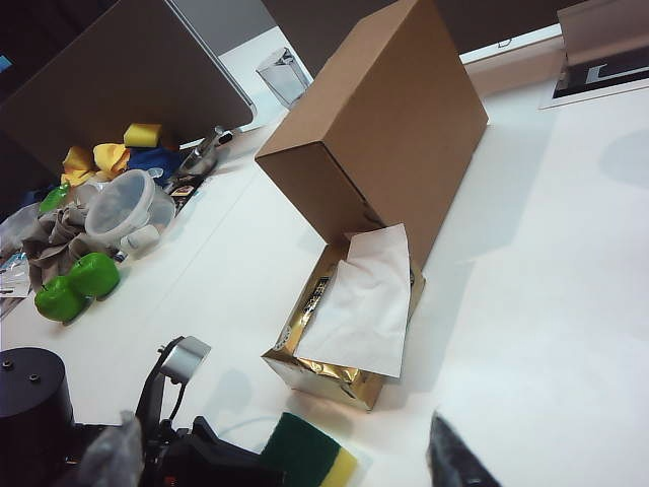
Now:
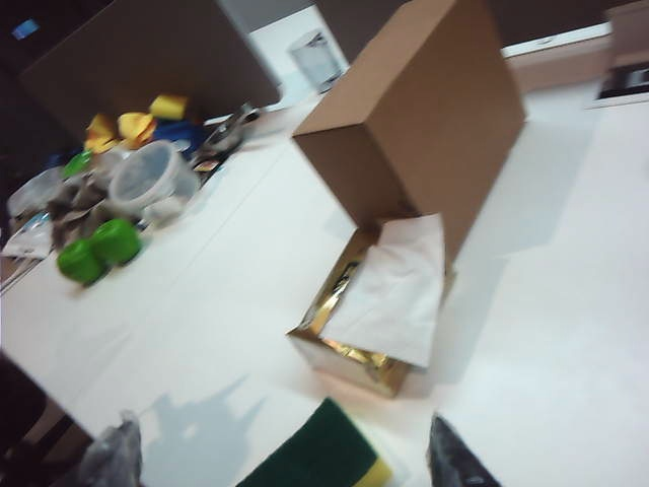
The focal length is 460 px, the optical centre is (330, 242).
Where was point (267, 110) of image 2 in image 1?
[240, 130]
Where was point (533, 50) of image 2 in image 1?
[491, 54]
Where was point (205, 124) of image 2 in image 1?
[180, 149]
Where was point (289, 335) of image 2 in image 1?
[264, 357]
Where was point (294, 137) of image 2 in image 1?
[256, 159]
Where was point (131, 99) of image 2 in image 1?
[106, 129]
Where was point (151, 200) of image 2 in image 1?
[127, 230]
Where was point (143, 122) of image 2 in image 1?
[117, 152]
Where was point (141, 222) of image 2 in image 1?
[118, 254]
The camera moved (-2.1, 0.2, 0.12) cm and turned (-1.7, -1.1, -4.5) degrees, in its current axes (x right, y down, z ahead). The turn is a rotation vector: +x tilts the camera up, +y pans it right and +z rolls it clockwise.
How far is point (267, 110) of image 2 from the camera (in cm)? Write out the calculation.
Match in image 1: (240, 130)
Lens distortion: small
With the camera's turn undone = (240, 130) rotated by (1.7, 1.1, 4.5) degrees = (258, 109)
Shift in x = 258 − 267 = -9 px, too small to triangulate
Depth by eye ≈ 106.9 cm
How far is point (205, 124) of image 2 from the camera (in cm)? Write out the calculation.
Match in image 1: (180, 149)
Lens distortion: small
With the camera's turn undone = (180, 149) rotated by (1.7, 1.1, 4.5) degrees = (197, 124)
Shift in x = 197 − 205 = -8 px, too small to triangulate
Depth by eye ≈ 113.8 cm
